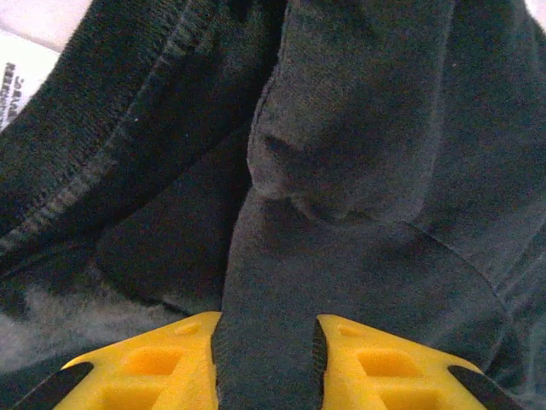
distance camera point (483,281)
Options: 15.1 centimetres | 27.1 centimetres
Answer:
15.1 centimetres
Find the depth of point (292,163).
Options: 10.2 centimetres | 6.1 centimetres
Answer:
10.2 centimetres
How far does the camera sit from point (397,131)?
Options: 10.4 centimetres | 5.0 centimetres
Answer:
10.4 centimetres
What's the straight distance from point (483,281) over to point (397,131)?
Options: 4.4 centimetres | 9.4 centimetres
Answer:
9.4 centimetres
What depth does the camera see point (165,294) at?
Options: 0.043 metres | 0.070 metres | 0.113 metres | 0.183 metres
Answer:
0.113 metres
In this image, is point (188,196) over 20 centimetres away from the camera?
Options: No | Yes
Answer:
No
